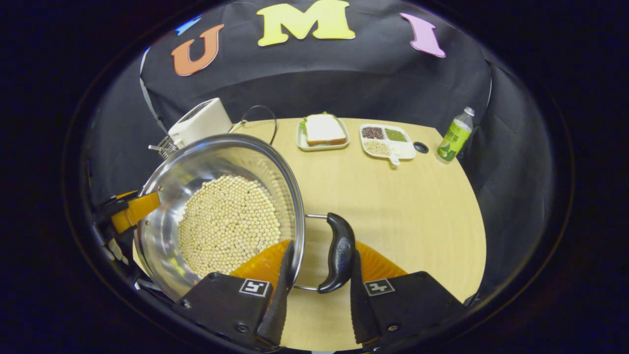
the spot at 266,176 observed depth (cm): 20.0
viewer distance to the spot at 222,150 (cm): 20.3
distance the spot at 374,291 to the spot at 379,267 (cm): 3.1
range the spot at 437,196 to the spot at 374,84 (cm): 51.4
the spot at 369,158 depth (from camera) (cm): 40.5
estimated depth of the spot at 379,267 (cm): 8.6
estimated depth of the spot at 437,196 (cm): 31.2
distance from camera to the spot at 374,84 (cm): 48.7
